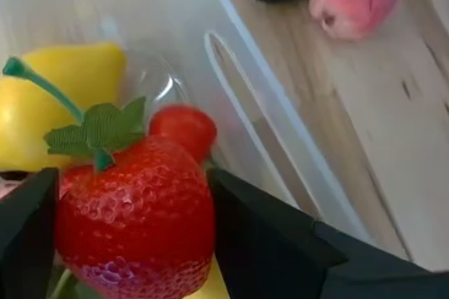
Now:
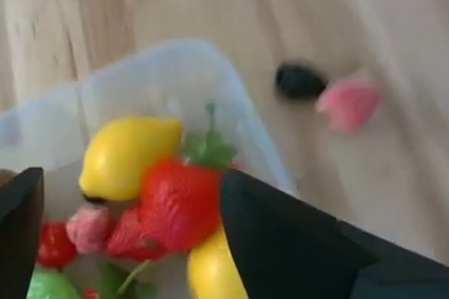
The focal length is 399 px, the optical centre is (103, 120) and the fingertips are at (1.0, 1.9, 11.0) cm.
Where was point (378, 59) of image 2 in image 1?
out of view
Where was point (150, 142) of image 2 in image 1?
[78, 79]
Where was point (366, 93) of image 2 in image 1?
out of view
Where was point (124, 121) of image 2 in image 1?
[37, 53]
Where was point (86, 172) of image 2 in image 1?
out of view
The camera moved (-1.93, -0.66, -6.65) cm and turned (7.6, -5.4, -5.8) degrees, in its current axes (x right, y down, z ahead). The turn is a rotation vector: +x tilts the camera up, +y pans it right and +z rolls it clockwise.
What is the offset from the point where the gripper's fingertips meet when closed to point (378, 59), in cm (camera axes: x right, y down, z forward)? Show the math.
Same point in image 1: out of view, so can't triangulate
Depth by eye: about 21.0 cm
Right of the camera: about 14.7 cm
Down from the camera: about -3.3 cm
From the fingertips = (right, down, depth) - fingertips = (14.7, -3.3, 21.0) - (1.0, 1.9, 11.0) = (13.7, -5.2, 10.0) cm
Between the fingers? no
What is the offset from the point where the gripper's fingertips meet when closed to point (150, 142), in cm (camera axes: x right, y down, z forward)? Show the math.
Same point in image 1: (78, 79)
Lens distortion: small
With the camera's turn undone = (78, 79) rotated by (-7.6, 5.4, 5.8) degrees = (117, 132)
Disparity in x = 117 - 150 = -33 px
Pixels from centre = 117 - 103 = 14 px
Depth = (focal length * move right - pixels from centre * move ahead) / disparity = (399 * (-1.93) - 14 * (-6.65)) / (-33) = (-770.07 - (-93.1)) / (-33) = -676.97 / (-33) = 20.5 cm
Right of the camera = (x - centre x) * depth / focal length = (150 - 103) * 20.5 / 399 = 2.4 cm
Down from the camera = (y - centre y) * depth / focal length = (142 - 120) * 20.5 / 399 = 1.1 cm
From the fingertips = (right, down, depth) - fingertips = (2.4, 1.1, 20.5) - (1.0, 1.9, 11.0) = (1.4, -0.8, 9.5) cm
Between the fingers? no
